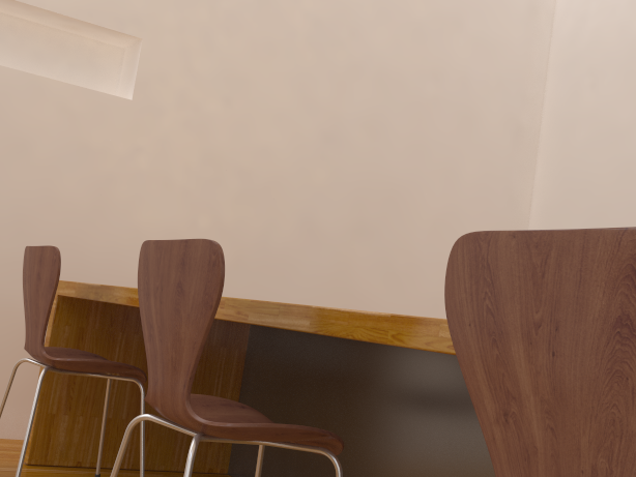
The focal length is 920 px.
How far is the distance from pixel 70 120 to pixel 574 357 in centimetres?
311

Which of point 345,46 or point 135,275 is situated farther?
point 345,46

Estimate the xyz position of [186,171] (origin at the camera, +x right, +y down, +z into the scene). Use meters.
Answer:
(-0.55, -0.28, 3.87)

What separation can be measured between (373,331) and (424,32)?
3.29 metres

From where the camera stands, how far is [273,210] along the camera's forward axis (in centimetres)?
408

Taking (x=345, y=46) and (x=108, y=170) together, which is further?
(x=345, y=46)

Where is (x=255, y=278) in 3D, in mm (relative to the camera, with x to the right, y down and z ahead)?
(-273, 176, 4026)

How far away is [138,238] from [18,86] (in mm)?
749

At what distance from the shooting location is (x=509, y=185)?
4.79m

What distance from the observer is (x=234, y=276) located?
3.97 metres

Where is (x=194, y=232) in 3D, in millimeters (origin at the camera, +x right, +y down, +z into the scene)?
(-521, -26, 3881)

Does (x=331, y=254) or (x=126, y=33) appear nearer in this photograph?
(x=126, y=33)

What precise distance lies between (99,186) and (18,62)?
615 mm

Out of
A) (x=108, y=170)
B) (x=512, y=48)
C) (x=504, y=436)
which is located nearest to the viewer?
(x=504, y=436)

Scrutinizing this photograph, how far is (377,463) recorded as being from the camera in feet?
8.57

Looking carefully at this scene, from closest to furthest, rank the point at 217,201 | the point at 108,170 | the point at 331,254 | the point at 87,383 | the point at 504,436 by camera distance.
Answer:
1. the point at 504,436
2. the point at 87,383
3. the point at 108,170
4. the point at 217,201
5. the point at 331,254

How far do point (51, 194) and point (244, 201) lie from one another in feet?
2.73

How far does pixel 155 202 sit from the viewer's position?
3.79 m

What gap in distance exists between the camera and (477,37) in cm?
469

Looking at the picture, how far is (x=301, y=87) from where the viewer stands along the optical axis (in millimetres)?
4154

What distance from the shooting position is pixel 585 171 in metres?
4.57

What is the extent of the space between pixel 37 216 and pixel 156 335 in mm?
2040

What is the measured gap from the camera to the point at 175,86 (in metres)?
3.84
